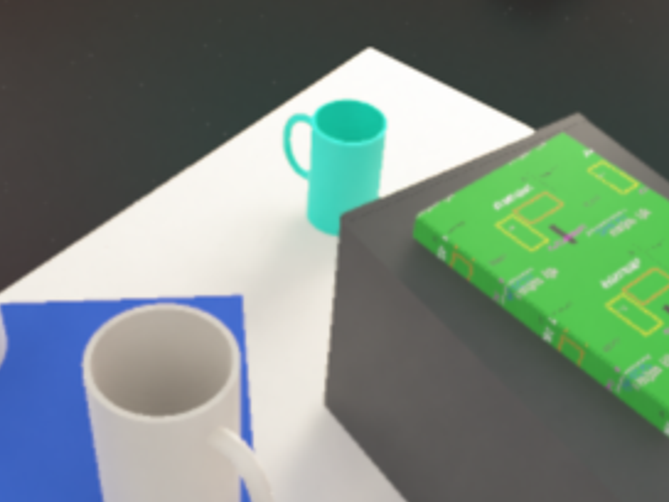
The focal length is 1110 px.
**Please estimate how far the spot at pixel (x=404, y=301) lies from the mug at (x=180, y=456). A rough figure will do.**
approx 27 cm

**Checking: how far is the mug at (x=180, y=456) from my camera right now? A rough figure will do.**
48 cm.

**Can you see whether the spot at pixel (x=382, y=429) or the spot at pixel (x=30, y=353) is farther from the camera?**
The spot at pixel (x=382, y=429) is farther.

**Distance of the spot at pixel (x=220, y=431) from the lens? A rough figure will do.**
The spot at pixel (x=220, y=431) sits about 48 cm away.

